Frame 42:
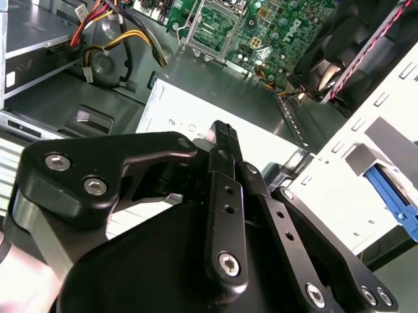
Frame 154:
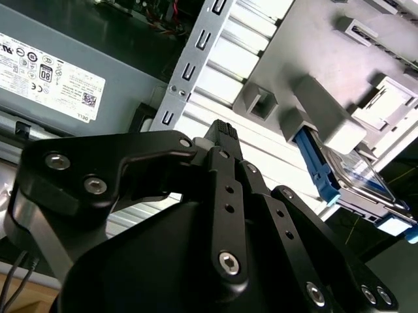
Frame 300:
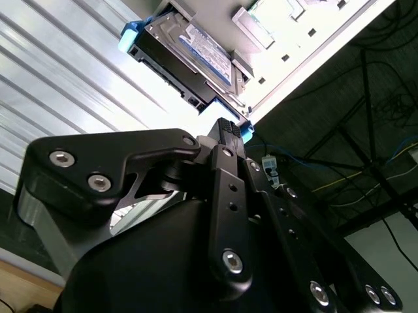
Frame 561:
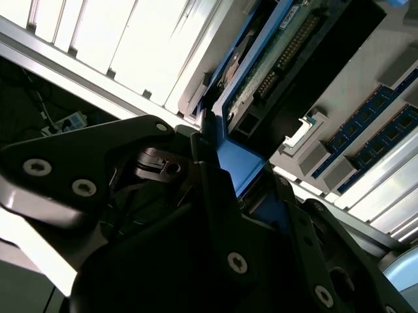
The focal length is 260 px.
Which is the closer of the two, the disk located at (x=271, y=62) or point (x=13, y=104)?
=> the disk located at (x=271, y=62)
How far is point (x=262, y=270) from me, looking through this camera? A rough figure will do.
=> 74 millimeters
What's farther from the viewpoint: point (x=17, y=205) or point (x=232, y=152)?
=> point (x=232, y=152)
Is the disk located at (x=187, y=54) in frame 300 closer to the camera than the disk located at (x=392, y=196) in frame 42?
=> yes
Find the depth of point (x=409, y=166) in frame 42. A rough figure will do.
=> 286 millimeters
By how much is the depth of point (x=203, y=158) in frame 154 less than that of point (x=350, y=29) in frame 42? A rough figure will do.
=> 82 millimeters
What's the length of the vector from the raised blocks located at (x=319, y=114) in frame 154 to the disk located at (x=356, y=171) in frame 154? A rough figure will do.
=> 84 millimeters
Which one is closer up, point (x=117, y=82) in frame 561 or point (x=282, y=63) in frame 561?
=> point (x=282, y=63) in frame 561
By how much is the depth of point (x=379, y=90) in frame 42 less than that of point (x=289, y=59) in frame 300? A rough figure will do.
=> 151 millimeters
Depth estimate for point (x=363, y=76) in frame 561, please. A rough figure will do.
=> 238 millimeters
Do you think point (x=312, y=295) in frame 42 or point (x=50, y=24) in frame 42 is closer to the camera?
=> point (x=312, y=295) in frame 42
